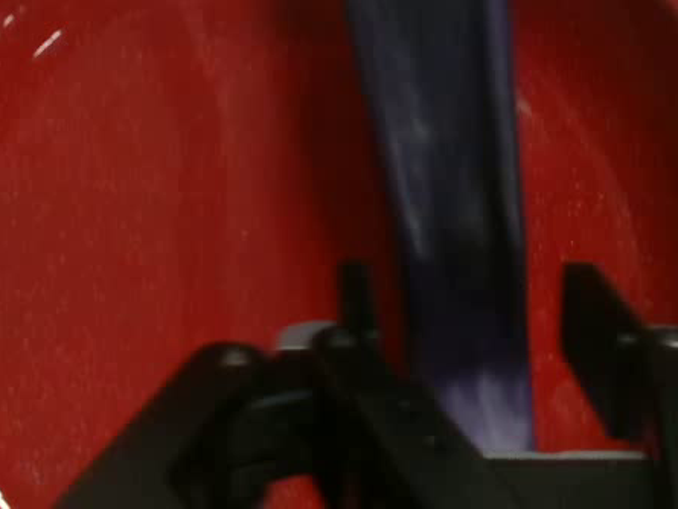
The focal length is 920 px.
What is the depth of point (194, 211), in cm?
25.4
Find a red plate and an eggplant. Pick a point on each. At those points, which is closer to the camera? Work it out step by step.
Red plate: at (101, 174), depth ≈ 25.9 cm
Eggplant: at (427, 83), depth ≈ 20.3 cm
Comparison: 20.3 < 25.9
Closer to the camera: eggplant
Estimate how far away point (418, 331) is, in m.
0.223
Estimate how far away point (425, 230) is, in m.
0.214
